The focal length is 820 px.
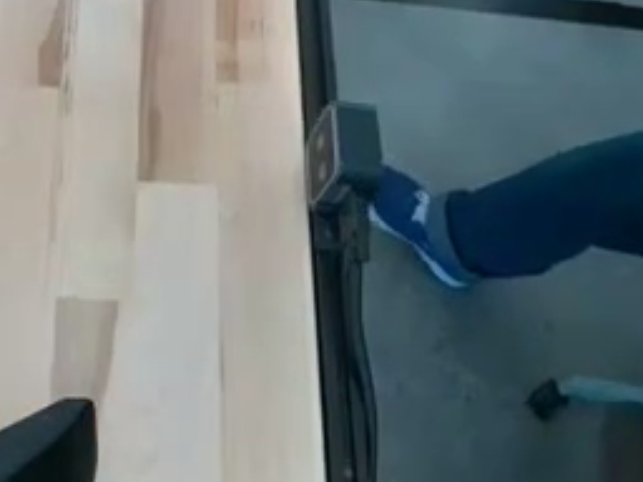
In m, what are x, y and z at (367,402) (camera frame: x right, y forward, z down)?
(0.024, 0.420, 0.085)

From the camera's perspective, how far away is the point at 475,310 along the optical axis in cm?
141.4

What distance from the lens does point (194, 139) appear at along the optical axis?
46.3 cm

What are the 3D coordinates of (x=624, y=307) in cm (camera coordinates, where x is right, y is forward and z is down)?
(54.7, 149.2, 12.3)

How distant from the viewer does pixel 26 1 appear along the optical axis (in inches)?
18.71

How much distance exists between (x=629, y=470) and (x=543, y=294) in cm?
141.4

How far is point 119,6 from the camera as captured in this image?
0.49 meters

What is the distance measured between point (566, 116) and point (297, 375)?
1.38 m

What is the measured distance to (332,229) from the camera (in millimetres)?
451

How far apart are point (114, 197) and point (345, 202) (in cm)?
12.4

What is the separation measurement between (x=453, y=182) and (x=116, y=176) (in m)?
1.14

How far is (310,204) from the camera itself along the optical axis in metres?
0.46

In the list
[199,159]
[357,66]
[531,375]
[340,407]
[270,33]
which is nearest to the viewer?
[340,407]

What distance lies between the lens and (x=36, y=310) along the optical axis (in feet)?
1.30

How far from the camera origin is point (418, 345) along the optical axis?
135.5cm

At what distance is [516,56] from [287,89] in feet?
4.29

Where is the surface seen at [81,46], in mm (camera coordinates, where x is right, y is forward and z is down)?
(-139, 471, -112)

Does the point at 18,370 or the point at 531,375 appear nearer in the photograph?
the point at 18,370

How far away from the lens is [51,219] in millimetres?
420

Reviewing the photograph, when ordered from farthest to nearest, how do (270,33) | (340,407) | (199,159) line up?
(270,33) → (199,159) → (340,407)

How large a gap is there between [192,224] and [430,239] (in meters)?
0.93

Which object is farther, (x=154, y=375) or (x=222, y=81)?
(x=222, y=81)
